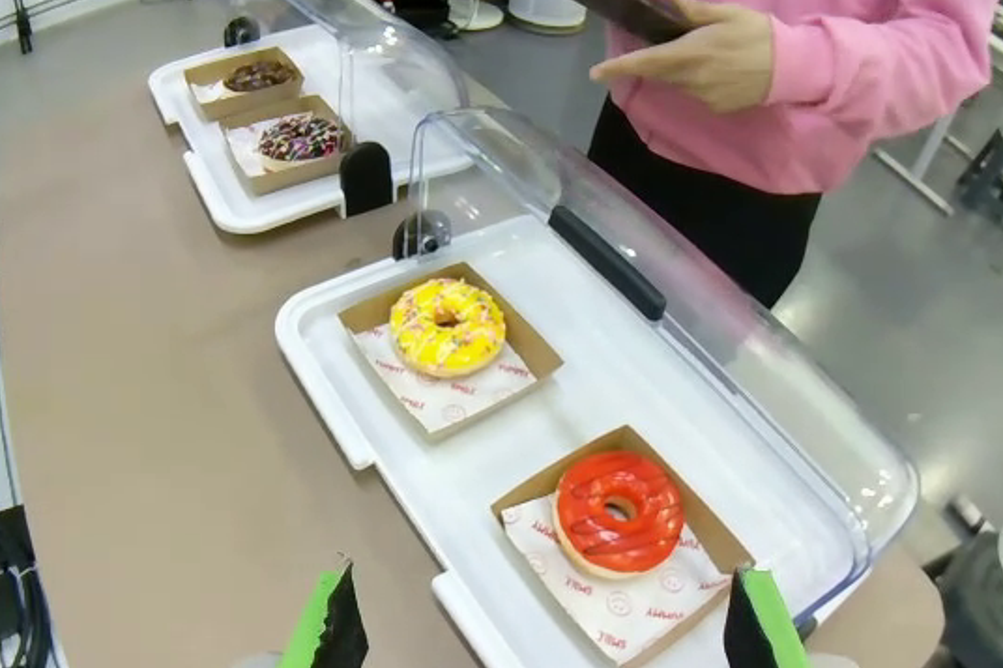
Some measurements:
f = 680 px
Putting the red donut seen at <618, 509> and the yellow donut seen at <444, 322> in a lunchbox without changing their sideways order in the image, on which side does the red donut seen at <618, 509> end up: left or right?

right

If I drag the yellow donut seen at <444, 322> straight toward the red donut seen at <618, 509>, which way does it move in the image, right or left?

right

